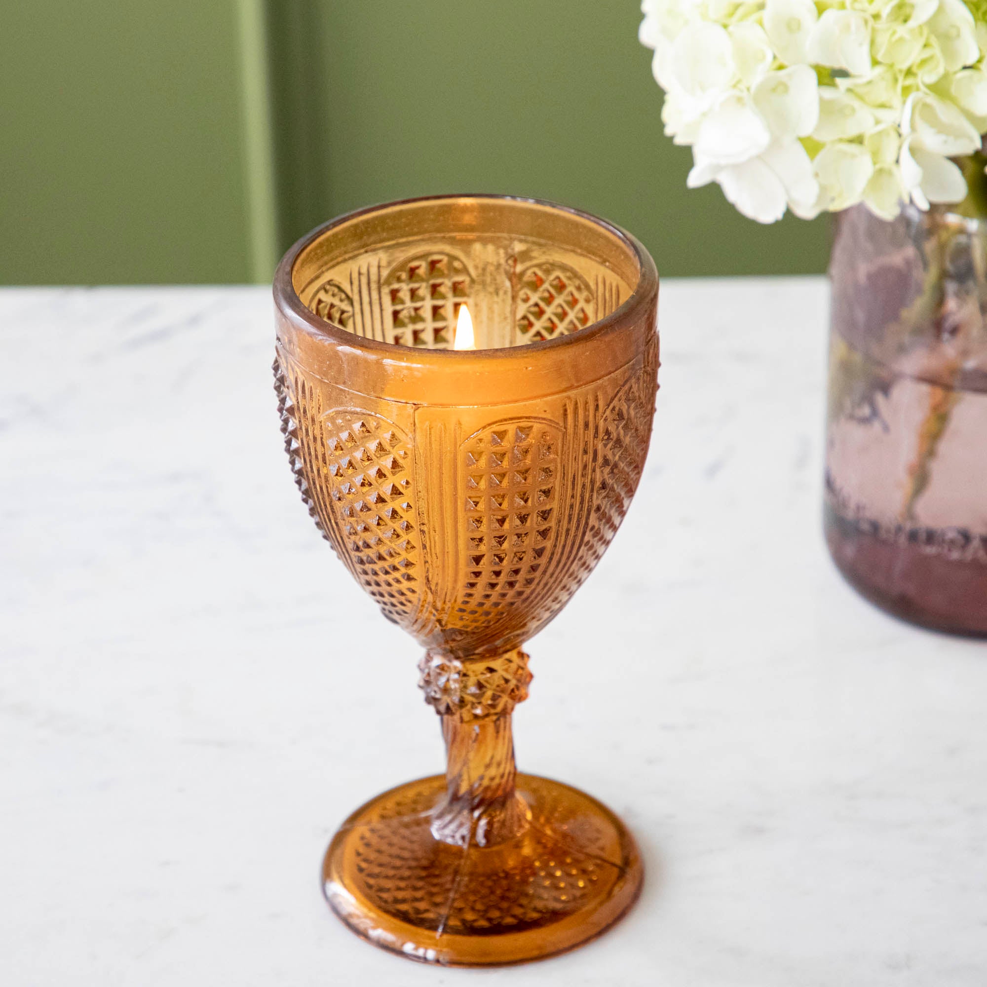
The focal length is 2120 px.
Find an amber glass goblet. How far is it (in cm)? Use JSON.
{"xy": [470, 534], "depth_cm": 45.4}
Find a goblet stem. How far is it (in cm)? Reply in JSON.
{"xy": [476, 745], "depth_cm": 52.2}
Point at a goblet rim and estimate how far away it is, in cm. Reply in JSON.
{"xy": [448, 355], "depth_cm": 43.7}
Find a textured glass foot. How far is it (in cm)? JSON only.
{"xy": [482, 880], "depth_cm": 52.0}
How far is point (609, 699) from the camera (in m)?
0.59
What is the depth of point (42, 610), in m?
0.63
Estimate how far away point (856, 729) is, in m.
0.58
